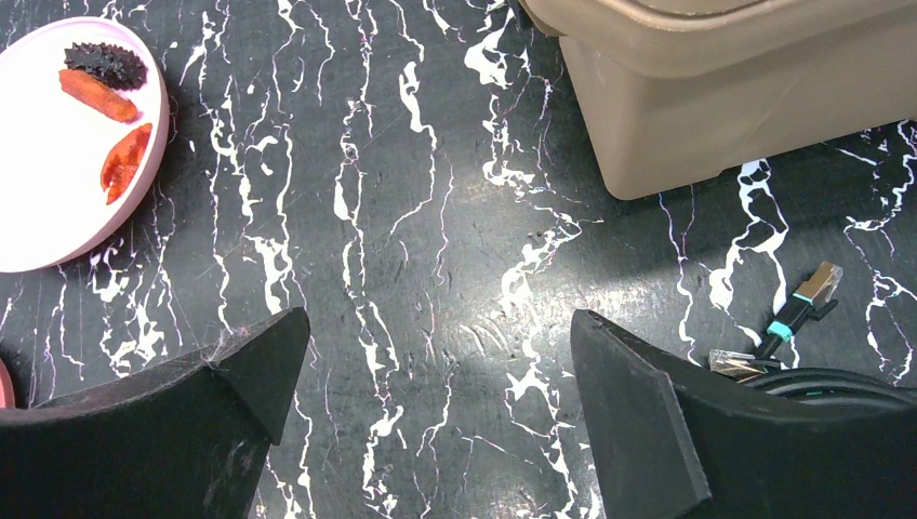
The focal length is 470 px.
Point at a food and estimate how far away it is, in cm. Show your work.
Pixel: (125, 156)
Endpoints: (108, 191), (140, 126)
Apparent size = sqrt((140 - 108)^2 + (191 - 126)^2) = 72 px
Real size: about 5.1 cm
Depth = focal length * real size / apparent size = 470 * 5.1 / 72 = 33.3 cm
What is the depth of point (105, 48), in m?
0.352
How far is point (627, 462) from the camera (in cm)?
10.0
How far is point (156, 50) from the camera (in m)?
0.370
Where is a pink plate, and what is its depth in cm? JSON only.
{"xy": [58, 137], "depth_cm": 36.5}
